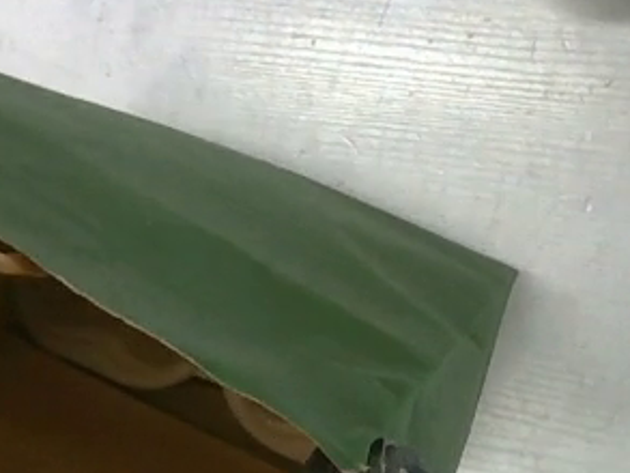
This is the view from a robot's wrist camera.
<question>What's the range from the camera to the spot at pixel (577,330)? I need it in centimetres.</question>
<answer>36.8 cm</answer>
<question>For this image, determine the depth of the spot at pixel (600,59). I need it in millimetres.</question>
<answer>359 mm</answer>
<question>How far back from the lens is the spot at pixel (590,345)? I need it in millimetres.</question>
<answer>367 mm</answer>
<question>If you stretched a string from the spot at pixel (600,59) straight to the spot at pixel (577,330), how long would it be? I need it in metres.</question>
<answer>0.117 m</answer>
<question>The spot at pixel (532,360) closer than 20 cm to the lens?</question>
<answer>no</answer>
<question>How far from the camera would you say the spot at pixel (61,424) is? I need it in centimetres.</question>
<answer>33.7 cm</answer>
